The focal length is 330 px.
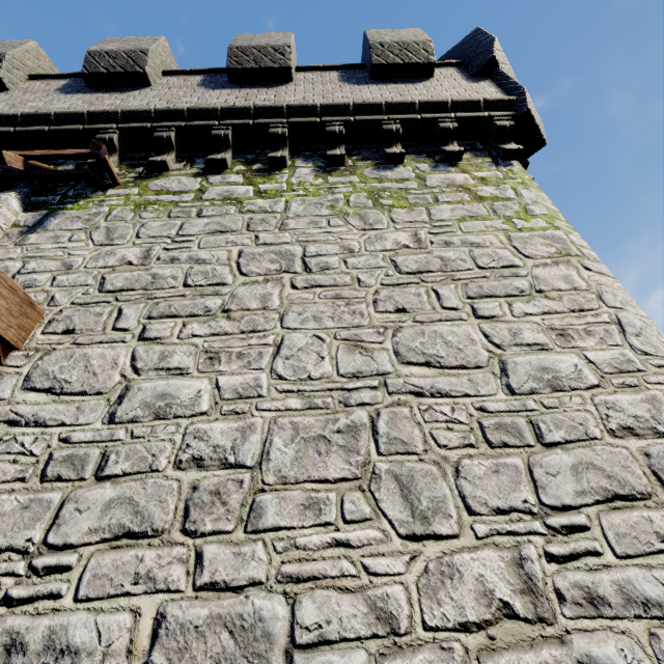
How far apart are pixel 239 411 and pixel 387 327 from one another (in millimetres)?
1665

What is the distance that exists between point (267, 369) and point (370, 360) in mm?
993

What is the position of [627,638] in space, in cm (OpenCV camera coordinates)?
(173, 180, 195)

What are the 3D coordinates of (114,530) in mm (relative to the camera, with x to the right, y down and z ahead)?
(-1528, 1397, 2334)

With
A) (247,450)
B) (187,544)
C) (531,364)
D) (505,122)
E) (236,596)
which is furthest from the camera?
(505,122)

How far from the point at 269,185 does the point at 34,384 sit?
13.2ft

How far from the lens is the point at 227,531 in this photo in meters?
2.32

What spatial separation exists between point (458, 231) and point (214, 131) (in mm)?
4554

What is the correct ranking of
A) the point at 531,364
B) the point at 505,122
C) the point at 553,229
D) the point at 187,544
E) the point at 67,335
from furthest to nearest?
the point at 505,122
the point at 553,229
the point at 67,335
the point at 531,364
the point at 187,544

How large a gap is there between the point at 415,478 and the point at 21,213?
6.44 m

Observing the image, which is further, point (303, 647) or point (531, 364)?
point (531, 364)

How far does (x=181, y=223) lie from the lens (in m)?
4.69

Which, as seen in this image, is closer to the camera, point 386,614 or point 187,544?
point 386,614

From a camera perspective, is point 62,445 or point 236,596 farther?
point 62,445

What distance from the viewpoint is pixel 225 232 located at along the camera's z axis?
4527 millimetres

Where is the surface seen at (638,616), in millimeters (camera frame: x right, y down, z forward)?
(1850, 1719, 2004)

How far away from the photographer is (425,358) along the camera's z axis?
3197 millimetres

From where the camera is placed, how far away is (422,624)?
200 centimetres

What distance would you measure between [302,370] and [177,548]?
1604 mm

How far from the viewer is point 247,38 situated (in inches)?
291

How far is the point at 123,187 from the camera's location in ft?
17.6

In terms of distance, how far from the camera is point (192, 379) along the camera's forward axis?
10.2 feet

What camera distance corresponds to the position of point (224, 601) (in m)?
2.08
